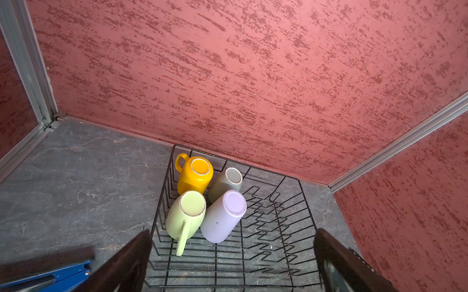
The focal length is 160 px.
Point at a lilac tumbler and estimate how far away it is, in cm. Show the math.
Position in the image: (226, 211)
Opposite edges: (210, 206), (235, 225)
Apparent size = sqrt((235 - 210)^2 + (225 - 206)^2) = 31 px
Physical size: about 7.1 cm
Depth = focal length * physical size / apparent size = 160 * 7.1 / 31 = 36.6 cm
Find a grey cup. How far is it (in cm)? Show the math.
Position in the image: (228, 181)
Opposite edges: (209, 190), (241, 175)
Apparent size = sqrt((241 - 209)^2 + (190 - 175)^2) = 35 px
Physical size: about 10.3 cm
Depth = focal length * physical size / apparent size = 160 * 10.3 / 35 = 47.1 cm
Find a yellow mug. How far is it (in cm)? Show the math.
Position in the image: (197, 170)
Opposite edges: (181, 173), (213, 173)
Apparent size = 213 - 181 = 32 px
Physical size: about 8.1 cm
Depth = focal length * physical size / apparent size = 160 * 8.1 / 32 = 40.5 cm
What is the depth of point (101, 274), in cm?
6.3
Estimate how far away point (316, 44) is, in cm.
40.1
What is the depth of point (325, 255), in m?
0.09
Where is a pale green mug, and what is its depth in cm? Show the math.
Position in the image: (186, 215)
Opposite edges: (172, 237), (200, 193)
Apparent size = sqrt((200 - 172)^2 + (237 - 193)^2) = 52 px
Physical size: about 11.7 cm
Depth = focal length * physical size / apparent size = 160 * 11.7 / 52 = 36.0 cm
